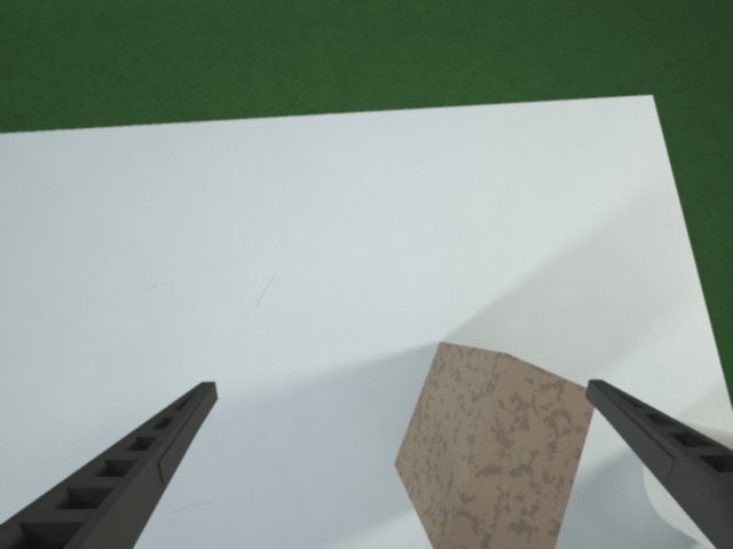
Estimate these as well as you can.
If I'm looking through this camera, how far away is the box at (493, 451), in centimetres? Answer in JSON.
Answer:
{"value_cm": 13.5}
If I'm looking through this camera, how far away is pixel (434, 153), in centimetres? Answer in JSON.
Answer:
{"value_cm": 24.5}
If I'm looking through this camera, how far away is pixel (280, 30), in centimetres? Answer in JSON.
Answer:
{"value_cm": 124.7}
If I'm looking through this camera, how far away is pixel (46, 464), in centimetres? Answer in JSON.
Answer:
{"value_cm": 19.3}
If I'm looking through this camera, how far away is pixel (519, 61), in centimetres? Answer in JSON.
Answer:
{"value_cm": 134.2}
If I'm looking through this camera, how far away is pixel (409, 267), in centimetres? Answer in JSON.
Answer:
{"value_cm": 23.2}
